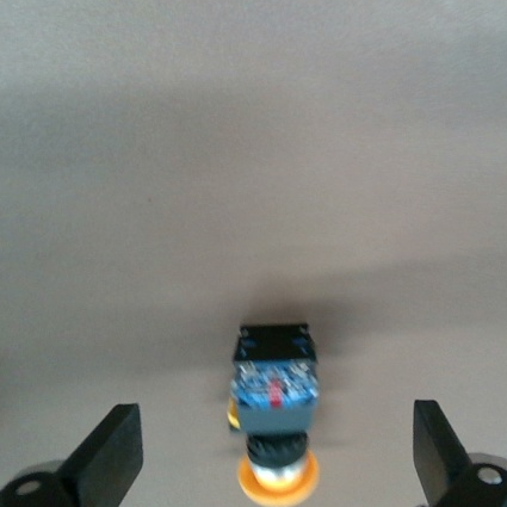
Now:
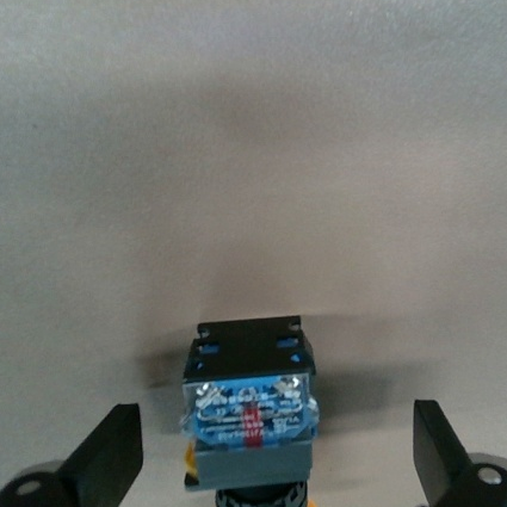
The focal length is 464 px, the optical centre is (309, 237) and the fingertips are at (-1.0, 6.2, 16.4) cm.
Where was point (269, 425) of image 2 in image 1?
[287, 393]
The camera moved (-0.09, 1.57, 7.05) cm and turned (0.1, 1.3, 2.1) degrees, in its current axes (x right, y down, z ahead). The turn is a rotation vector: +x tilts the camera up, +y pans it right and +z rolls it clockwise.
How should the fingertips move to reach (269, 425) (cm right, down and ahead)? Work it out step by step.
Same point in image 1: (287, 393)
Lens distortion: small
With the camera's turn undone = (287, 393) rotated by (-0.1, -1.3, -2.1) degrees = (282, 395)
Shift in y = 395 - 425 = -30 px
Pixels from centre = 395 - 237 = 158 px
Depth = (focal length * move down - pixels from centre * move ahead) / shift = (464 * 1.57 - 158 * 7.05) / (-30) = (728.48 - 1113.9) / (-30) = -385.42 / (-30) = 12.8 cm
Right of the camera = (x - centre x) * depth / focal length = (269 - 309) * 12.8 / 464 = -1.1 cm
Down from the camera = (y - centre y) * depth / focal length = (425 - 237) * 12.8 / 464 = 5.2 cm
Offset = (right, down, depth) - fingertips = (-1.1, 5.2, 12.8) - (-1.0, 6.2, 16.4) = (-0.1, -1.0, -3.6) cm
Would the fingertips close on that exact spot? maybe
